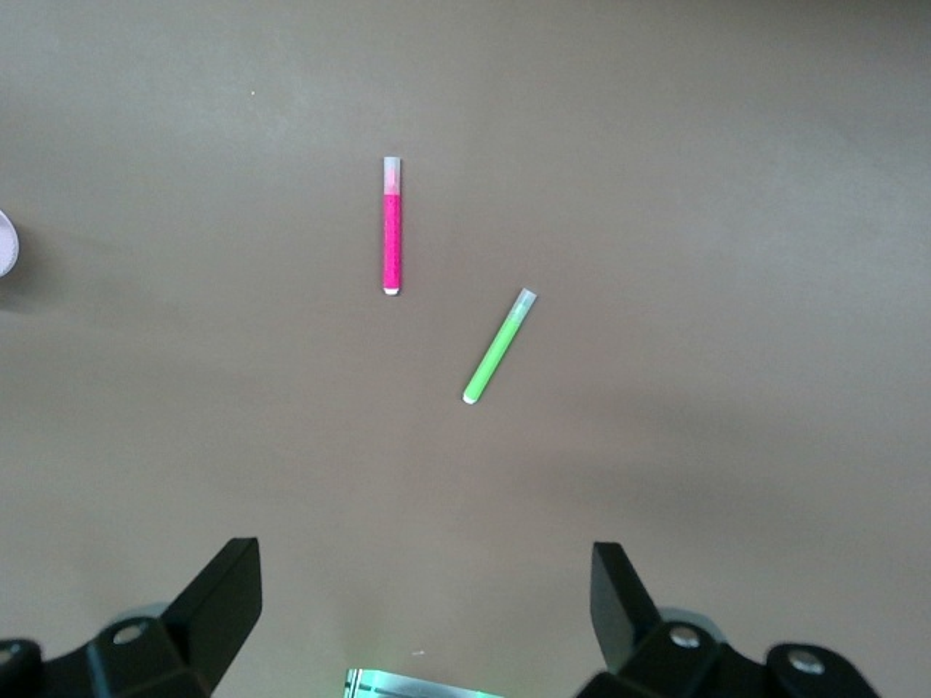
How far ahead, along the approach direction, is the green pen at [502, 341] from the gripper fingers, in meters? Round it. 0.42 m
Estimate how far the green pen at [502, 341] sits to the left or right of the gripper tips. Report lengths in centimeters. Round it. 5 cm right
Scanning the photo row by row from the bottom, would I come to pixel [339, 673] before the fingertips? yes
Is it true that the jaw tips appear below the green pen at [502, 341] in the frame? yes
